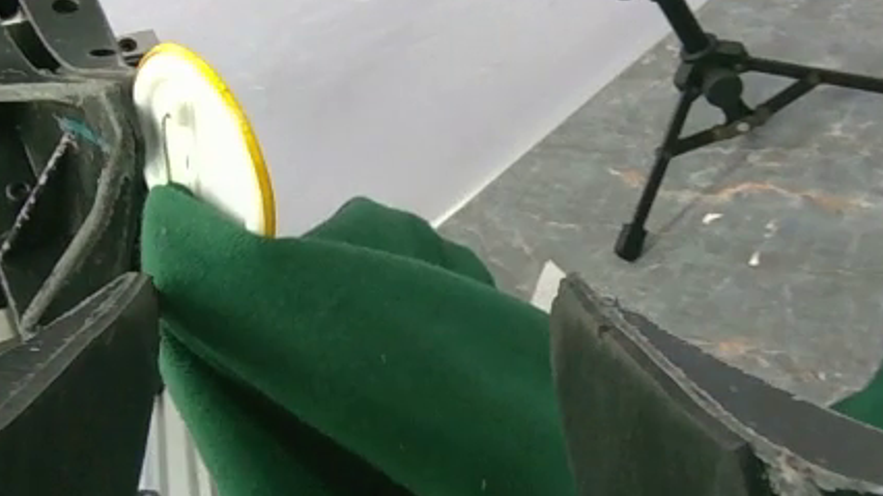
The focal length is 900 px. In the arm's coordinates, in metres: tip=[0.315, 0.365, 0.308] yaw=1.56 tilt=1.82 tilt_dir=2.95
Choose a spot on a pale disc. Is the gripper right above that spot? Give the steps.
Pale disc: at (200, 142)
Going straight down, the gripper lands at: (352, 288)
Gap right in the picture ~ -0.009 m
Gap up in the picture ~ 0.014 m
Picture right, in the arm's axes = (cos(yaw), sin(yaw)) = (cos(1.56), sin(1.56)) = (0.011, 1.000)
Picture up, in the arm's axes = (-sin(yaw), cos(yaw)) = (-1.000, 0.011)
Move = gap right * picture right + gap up * picture up = -0.009 * (0.011, 1.000) + 0.014 * (-1.000, 0.011) = (-0.014, -0.009) m
New position = tip + move = (0.315, 0.365) + (-0.014, -0.009) = (0.301, 0.356) m
Length of the move = sqrt((-0.014)**2 + (-0.009)**2) = 0.017 m
Lined up (within 0.02 m)? 0.017 < 0.02, so yes
